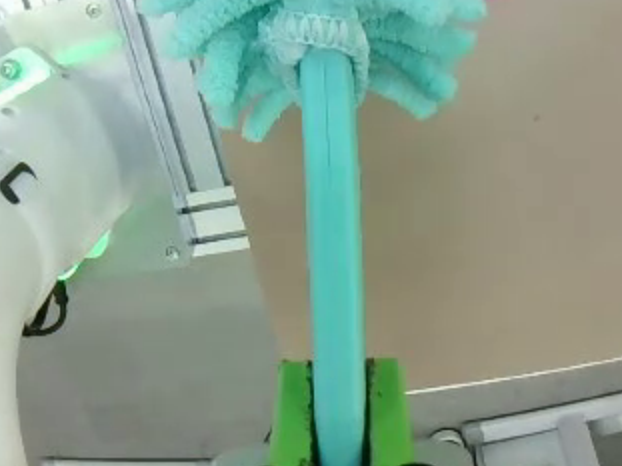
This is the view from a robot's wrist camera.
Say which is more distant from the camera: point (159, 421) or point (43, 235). Point (159, 421)
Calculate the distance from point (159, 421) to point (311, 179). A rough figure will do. Approximately 165 centimeters
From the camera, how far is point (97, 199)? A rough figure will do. Approximately 50 centimeters
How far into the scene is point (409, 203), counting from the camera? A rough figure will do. Approximately 43 centimeters
